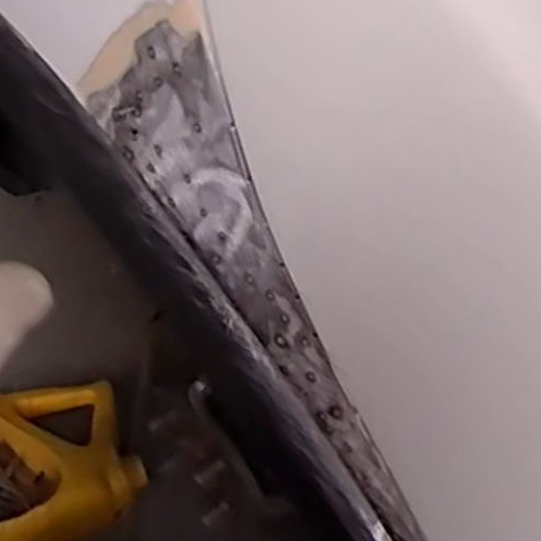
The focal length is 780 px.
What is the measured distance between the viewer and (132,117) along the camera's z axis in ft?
0.852

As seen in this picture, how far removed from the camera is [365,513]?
254 millimetres

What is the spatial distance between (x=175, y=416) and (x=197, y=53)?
1.756ft

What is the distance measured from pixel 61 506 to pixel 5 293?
28.75 inches

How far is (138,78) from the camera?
0.250 metres

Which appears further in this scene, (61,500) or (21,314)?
(61,500)

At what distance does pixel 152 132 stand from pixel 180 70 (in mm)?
28

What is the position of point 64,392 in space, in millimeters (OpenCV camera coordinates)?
(-277, 164, 1054)

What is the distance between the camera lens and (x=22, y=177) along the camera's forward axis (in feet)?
2.693

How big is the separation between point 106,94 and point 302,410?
126 mm

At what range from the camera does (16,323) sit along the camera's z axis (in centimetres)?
24.8

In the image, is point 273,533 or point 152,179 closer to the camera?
point 152,179

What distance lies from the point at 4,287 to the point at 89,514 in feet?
2.452

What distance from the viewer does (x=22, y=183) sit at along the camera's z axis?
829 millimetres

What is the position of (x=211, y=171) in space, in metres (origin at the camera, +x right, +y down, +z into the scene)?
(-0.019, -0.031, 0.246)

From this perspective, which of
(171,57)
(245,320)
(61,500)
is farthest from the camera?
(61,500)

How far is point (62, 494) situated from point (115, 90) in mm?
749

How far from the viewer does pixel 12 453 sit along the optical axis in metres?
1.082

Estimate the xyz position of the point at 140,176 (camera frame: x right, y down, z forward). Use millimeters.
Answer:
(-45, -32, 269)

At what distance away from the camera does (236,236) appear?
0.825 feet

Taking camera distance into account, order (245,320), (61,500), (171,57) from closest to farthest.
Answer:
(171,57) < (245,320) < (61,500)

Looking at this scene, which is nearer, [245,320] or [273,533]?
[245,320]

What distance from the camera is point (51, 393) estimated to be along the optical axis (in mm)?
1049
